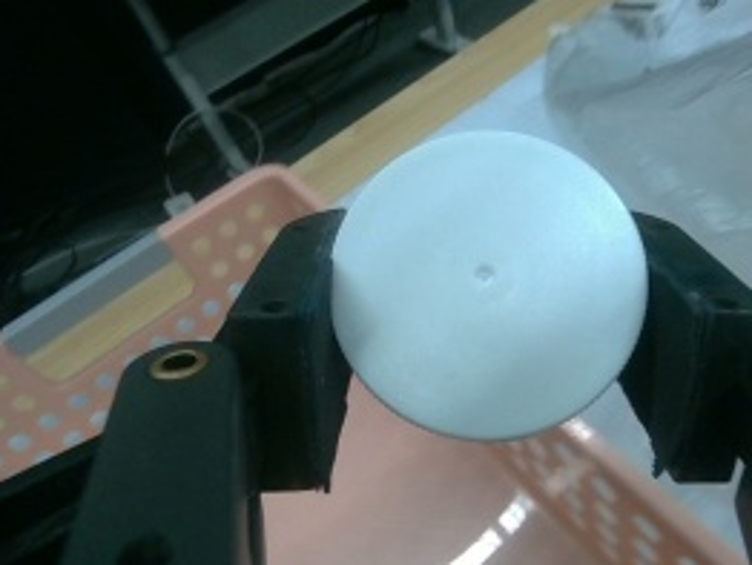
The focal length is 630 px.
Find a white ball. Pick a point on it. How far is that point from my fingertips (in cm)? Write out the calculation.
Where the fingertips would meet: at (470, 275), depth: about 10.8 cm
White ball: at (486, 285), depth: about 9.3 cm
Ahead = object depth - fingertip depth = 9.3 - 10.8 = -1.5 cm
Right of the fingertips: about 0.2 cm
Down from the fingertips: about 0.2 cm
Distance = sqrt(ahead^2 + right^2 + down^2) = sqrt((-1.5)^2 + 0.2^2 + 0.2^2) = 1.5 cm
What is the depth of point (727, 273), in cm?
9.0
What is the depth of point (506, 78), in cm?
48.0
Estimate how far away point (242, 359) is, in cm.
7.9
